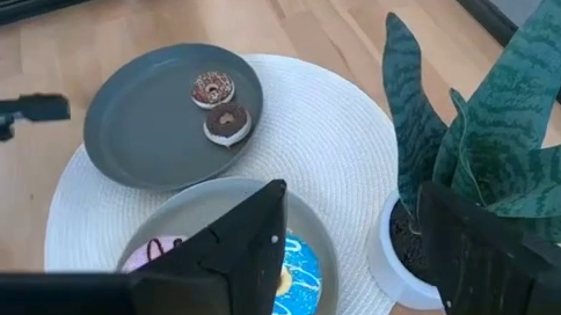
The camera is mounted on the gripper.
In the tool frame, what's the up-or-down component of the offset to the white plant pot at 415,293 from the tool axis? I need it in m. Tell me briefly. Jog 0.146 m down.
Move the jaws to point at the blue sprinkled donut at 299,291: how far each way? I need it in m. Tell me briefly. 0.028 m left and 0.153 m down, then it's aligned.
How far ahead, along the approach direction, is the blue sprinkled donut at 299,291 from the gripper fingers? I need it in m. Tell me briefly. Looks like 0.134 m.
